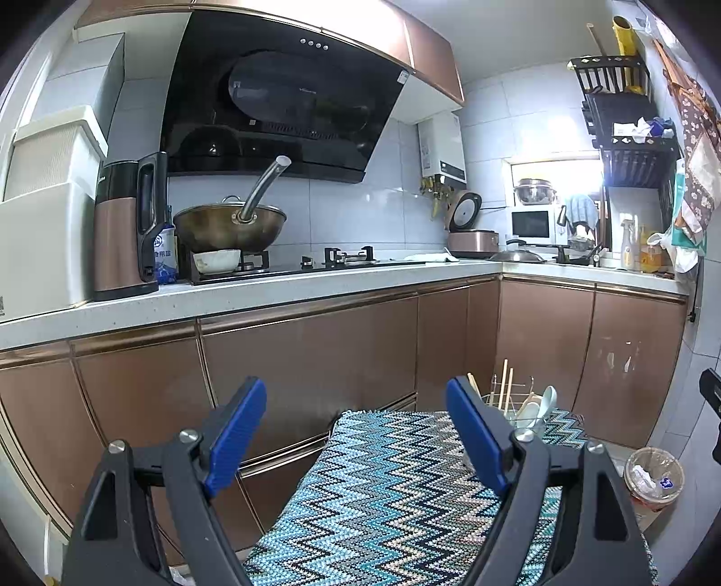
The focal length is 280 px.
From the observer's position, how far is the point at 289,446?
0.564 meters

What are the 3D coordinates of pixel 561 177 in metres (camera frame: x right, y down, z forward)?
(1.278, -0.784, 1.240)

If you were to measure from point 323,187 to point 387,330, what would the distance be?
0.787 m

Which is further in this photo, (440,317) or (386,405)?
(440,317)

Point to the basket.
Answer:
(513,410)

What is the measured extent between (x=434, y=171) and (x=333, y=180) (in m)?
0.673

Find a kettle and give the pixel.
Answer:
(126, 239)

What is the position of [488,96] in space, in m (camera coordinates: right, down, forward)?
(0.938, -1.480, 1.392)

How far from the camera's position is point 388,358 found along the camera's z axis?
723 mm

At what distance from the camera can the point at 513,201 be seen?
150.0 centimetres

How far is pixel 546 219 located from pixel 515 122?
71.9 centimetres

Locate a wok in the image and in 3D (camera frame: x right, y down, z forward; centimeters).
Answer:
[230,230], at (-30.1, -17.4, 59.5)

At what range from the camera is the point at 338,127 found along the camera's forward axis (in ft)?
3.003

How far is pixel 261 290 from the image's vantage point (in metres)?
0.485

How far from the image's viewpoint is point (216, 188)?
2.904 ft

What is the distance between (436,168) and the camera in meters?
1.442

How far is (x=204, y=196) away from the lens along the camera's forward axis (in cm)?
86.5

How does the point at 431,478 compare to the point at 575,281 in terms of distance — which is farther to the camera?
the point at 575,281

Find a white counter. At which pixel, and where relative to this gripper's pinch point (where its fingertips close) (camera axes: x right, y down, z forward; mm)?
(271, 293), offset (-159, -53, 366)

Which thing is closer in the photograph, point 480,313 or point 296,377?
point 296,377

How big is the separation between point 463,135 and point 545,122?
63.5 cm
